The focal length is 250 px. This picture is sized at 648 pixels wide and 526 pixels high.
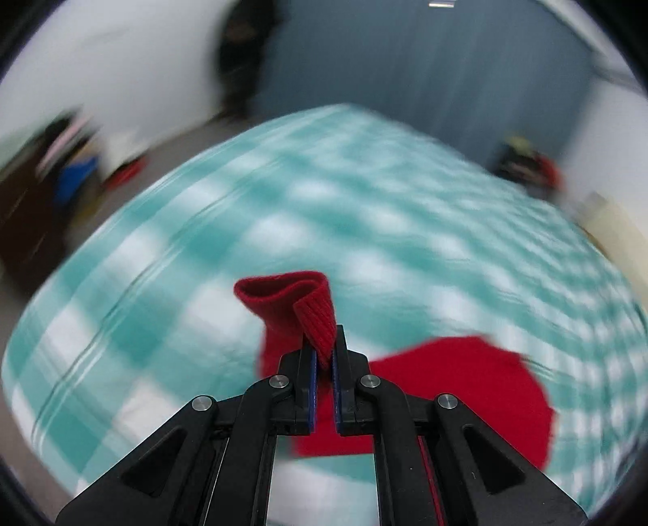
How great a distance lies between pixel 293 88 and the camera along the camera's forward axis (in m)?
1.823

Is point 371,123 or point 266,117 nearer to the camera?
point 371,123

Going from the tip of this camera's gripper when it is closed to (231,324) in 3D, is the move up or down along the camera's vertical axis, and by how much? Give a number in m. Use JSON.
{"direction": "down", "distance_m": 0.032}

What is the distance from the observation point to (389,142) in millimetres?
883

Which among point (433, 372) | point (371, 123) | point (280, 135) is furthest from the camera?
point (371, 123)

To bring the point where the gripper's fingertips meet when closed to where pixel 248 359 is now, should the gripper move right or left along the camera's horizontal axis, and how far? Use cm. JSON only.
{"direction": "left", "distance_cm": 7.8}

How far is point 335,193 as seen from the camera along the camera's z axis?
19.97 inches

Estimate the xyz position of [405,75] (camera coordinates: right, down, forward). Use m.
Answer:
(0.679, -1.537, 1.486)

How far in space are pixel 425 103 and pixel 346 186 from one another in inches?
69.14

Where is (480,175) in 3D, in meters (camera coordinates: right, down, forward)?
(0.859, -0.493, 1.083)

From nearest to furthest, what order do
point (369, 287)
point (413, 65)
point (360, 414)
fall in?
point (360, 414) < point (369, 287) < point (413, 65)

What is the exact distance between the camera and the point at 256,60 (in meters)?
1.489

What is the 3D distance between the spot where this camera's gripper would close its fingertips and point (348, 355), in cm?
3.5

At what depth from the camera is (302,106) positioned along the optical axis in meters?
1.918

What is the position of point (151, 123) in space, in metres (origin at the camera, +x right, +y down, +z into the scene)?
(-1.204, -1.027, 1.267)

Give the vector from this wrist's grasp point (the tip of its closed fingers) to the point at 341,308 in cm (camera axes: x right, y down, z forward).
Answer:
(2.8, 1.8, 19.6)

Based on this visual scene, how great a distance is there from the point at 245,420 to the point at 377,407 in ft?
0.133

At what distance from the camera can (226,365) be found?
0.795 feet

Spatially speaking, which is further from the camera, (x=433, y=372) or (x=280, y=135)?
(x=280, y=135)

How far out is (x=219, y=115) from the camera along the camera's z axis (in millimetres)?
1862

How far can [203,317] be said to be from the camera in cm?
26.9

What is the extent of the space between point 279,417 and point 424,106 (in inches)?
88.09

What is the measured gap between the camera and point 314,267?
0.361 m

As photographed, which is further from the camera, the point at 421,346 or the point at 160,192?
the point at 160,192

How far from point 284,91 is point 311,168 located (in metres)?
1.908

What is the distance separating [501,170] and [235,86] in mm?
2335

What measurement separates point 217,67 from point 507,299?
2.357m
